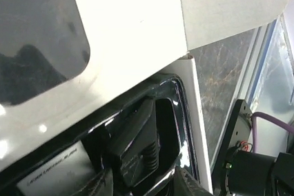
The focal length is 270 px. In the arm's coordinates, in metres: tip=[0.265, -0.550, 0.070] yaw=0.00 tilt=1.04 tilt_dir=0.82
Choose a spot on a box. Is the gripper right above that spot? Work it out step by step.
Box: pixel (128, 32)
Where the gripper would land: (130, 167)
Gap right in the picture ≈ -0.015 m
Gap up in the picture ≈ 0.070 m
Picture right, in the arm's axes = (cos(yaw), sin(yaw)) = (cos(0.00), sin(0.00)) = (1.000, 0.000)
Picture up, in the arm's axes = (-sin(yaw), cos(yaw)) = (0.000, 1.000)
Move = gap right × picture right + gap up × picture up = -0.015 × (1.000, 0.000) + 0.070 × (0.000, 1.000) = (-0.015, 0.070) m
Target = tip + move = (0.265, -0.550) + (-0.015, 0.070) = (0.250, -0.480) m
Distance to move = √((-0.015)² + 0.070²) = 0.072 m
Lined up (within 0.02 m)? 0.072 ≥ 0.02, so no
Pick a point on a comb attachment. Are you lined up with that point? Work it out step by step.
Comb attachment: pixel (136, 143)
Where the gripper would land: (130, 167)
Gap right in the picture ≈ 0.001 m
Gap up in the picture ≈ 0.015 m
Picture right, in the arm's axes = (cos(yaw), sin(yaw)) = (cos(0.00), sin(0.00)) = (1.000, 0.000)
Picture up, in the arm's axes = (-sin(yaw), cos(yaw)) = (0.000, 1.000)
Move = gap right × picture right + gap up × picture up = 0.001 × (1.000, 0.000) + 0.015 × (0.000, 1.000) = (0.001, 0.015) m
Target = tip + move = (0.265, -0.550) + (0.001, 0.015) = (0.266, -0.535) m
Distance to move = √(0.001² + 0.015²) = 0.015 m
Lined up (within 0.02 m)? 0.015 < 0.02, so yes
